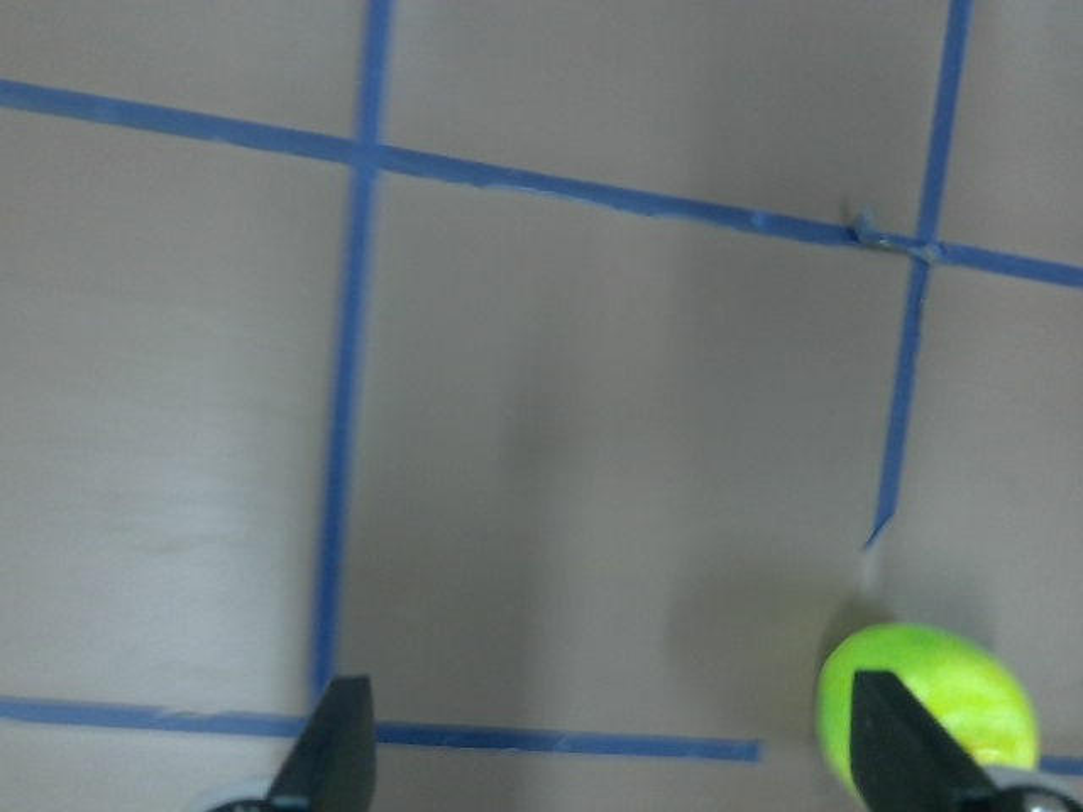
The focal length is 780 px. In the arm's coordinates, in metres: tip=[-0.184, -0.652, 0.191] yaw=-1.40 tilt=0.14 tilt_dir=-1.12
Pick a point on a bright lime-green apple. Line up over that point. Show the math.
Bright lime-green apple: pixel (972, 694)
Going straight down, the gripper lands at: (517, 508)
Error right in the picture ~ 0.183 m
Error up in the picture ~ -0.075 m
Picture right, in the arm's axes = (cos(yaw), sin(yaw)) = (cos(-1.40), sin(-1.40)) = (0.170, -0.985)
Picture up, in the arm's axes = (-sin(yaw), cos(yaw)) = (0.985, 0.170)
Move = error right * picture right + error up * picture up = 0.183 * (0.170, -0.985) + (-0.075) * (0.985, 0.170) = (-0.043, -0.193) m
Target = tip + move = (-0.184, -0.652) + (-0.043, -0.193) = (-0.227, -0.845) m
Distance to move = sqrt((-0.043)**2 + (-0.193)**2) = 0.198 m
Lined up before moving (within 0.02 m)? 0.198 >= 0.02, so no
